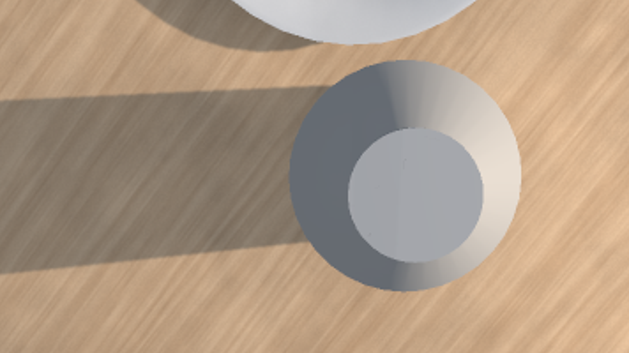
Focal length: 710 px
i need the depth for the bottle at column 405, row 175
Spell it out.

Sixteen centimetres.

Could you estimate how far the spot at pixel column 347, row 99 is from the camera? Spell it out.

Twenty centimetres.

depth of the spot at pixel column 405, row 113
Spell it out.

Eighteen centimetres.

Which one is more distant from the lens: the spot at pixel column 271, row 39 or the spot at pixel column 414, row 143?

The spot at pixel column 271, row 39.

